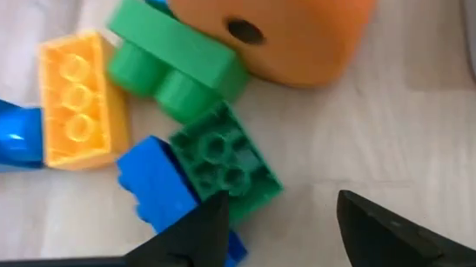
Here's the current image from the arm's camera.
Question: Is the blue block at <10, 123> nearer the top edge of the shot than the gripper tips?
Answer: yes

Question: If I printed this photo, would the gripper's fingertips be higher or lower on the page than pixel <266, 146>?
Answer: lower

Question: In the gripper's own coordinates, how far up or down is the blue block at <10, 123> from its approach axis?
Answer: up by 2.2 cm

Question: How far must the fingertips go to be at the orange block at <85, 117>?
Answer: about 10.3 cm

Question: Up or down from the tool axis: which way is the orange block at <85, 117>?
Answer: up

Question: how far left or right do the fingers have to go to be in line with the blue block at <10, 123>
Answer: left by 13.0 cm

